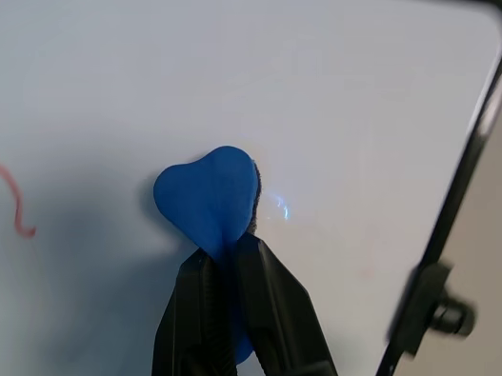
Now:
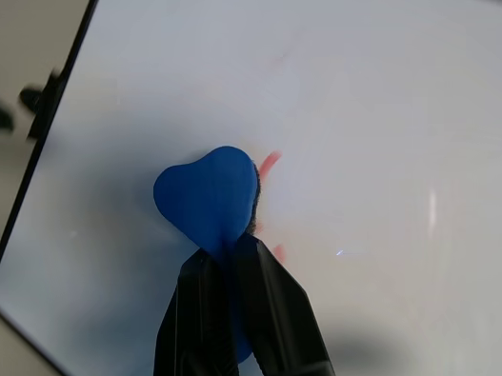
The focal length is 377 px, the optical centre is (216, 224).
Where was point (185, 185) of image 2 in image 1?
moved
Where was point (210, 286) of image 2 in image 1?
on the gripper
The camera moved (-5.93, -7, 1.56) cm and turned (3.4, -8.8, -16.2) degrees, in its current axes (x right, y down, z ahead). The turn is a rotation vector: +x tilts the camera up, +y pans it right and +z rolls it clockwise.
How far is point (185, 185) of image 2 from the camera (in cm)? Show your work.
Same point in image 1: it moved, so can't triangulate
Depth by eye ≈ 12.9 cm
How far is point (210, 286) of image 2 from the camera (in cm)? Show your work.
Same point in image 1: it moves with the camera, so can't triangulate
Depth by eye ≈ 10.6 cm
